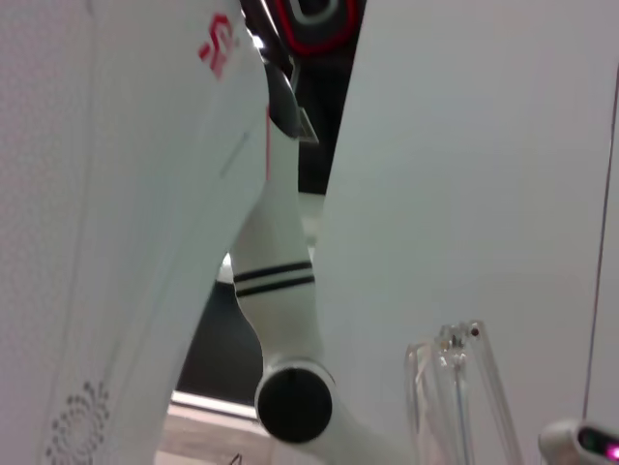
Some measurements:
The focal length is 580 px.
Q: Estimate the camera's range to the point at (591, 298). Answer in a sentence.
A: Seen from the camera, the point at (591, 298) lies at a depth of 72.2 centimetres.
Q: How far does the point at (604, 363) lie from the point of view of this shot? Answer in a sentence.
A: The point at (604, 363) is at a depth of 69.8 centimetres.
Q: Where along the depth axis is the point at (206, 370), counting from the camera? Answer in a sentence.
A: Measured from the camera, the point at (206, 370) is 433.1 centimetres away.
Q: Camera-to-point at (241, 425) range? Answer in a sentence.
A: The depth of the point at (241, 425) is 411.4 centimetres.
